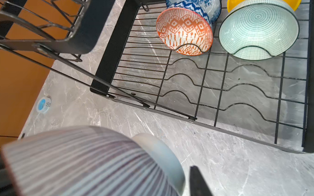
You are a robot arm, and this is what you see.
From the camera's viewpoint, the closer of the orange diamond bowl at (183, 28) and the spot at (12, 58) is the orange diamond bowl at (183, 28).
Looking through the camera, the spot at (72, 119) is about 47.8 cm away.
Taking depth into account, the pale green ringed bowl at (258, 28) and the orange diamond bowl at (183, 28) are 15.0 cm apart.
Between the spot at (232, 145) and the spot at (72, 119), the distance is 43.4 cm.
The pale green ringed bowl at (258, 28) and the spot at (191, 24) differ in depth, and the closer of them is the pale green ringed bowl at (258, 28).
